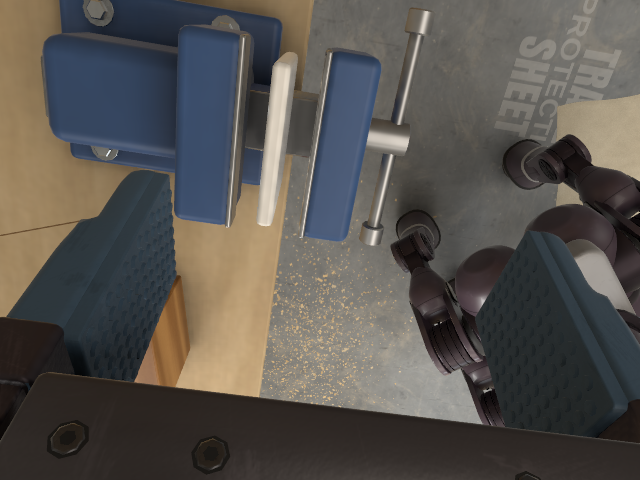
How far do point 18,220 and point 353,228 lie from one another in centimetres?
100.6

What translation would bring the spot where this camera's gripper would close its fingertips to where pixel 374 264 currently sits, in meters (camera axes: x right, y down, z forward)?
(0.162, 0.072, 1.270)

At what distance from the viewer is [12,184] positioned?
1.315 feet

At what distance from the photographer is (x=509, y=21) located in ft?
3.65

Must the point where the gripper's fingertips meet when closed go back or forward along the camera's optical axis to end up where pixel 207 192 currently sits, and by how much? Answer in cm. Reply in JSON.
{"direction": "forward", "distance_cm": 13.7}

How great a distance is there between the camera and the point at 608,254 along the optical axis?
766 mm

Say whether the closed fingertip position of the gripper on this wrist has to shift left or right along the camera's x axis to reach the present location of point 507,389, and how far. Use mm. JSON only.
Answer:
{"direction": "right", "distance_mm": 44}

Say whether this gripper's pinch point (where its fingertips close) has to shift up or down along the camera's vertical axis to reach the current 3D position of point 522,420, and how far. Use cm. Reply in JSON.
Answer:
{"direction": "down", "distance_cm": 4.0}

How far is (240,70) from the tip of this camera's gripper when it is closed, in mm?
150

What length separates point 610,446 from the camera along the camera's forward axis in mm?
68

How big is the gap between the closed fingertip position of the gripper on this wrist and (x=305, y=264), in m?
1.27

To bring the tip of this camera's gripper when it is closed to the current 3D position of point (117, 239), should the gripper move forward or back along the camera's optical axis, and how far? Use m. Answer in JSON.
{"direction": "back", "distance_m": 0.037}

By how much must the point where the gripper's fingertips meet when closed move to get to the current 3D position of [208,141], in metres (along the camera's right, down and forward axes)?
(-0.068, -0.059, 0.124)

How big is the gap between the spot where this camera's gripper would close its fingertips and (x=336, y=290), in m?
1.32

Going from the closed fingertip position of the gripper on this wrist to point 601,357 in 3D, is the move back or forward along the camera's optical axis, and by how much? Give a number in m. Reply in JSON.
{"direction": "back", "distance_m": 0.040}

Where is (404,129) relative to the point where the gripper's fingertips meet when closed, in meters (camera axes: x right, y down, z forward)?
(0.054, -0.082, 0.191)

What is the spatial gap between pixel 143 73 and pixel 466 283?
69.9 cm

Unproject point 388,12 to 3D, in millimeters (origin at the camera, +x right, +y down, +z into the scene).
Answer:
(166, -552, 1103)

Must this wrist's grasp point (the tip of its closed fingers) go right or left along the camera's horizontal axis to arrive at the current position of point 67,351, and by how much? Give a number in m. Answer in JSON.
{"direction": "left", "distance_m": 0.049}

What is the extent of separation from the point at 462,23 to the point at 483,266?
2.125ft
